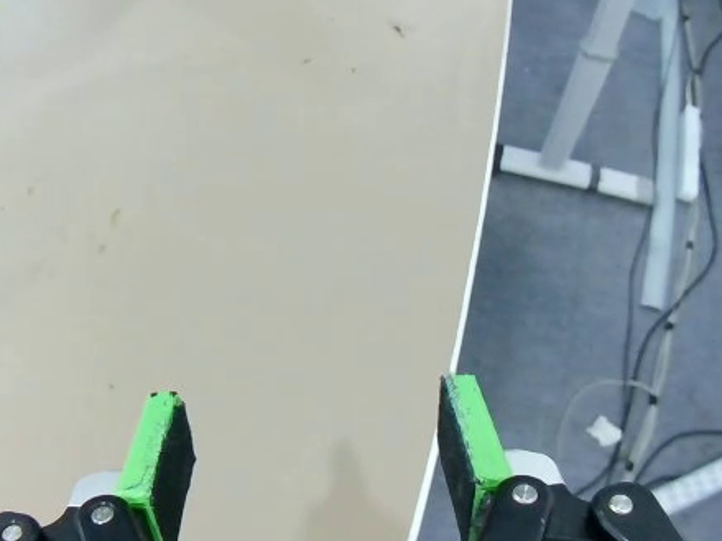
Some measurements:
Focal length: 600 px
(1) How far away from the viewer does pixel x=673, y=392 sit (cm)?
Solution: Depth: 114.5 centimetres.
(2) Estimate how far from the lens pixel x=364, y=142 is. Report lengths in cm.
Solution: I'd say 36.1 centimetres.
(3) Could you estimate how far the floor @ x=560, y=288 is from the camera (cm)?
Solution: Depth: 123.4 centimetres.
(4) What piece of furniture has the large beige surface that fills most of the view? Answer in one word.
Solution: Table
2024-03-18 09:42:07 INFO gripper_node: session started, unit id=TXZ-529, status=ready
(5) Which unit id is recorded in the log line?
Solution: TXZ-529
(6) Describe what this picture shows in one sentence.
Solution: Two green-and-black gripper fingers reach over an empty beige tabletop with a few small marks, beside a grey floor with cables and white metal legs.
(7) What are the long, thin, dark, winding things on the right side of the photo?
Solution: Electrical cables
